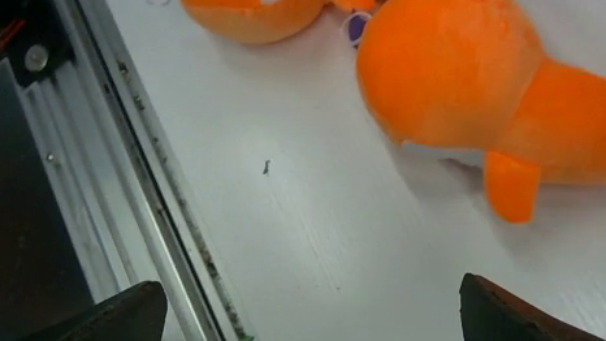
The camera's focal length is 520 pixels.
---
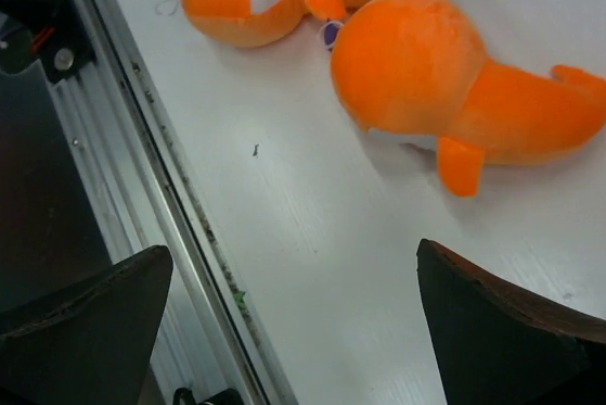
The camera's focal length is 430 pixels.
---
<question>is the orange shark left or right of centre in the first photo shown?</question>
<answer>right</answer>
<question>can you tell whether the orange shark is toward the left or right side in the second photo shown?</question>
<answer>right</answer>
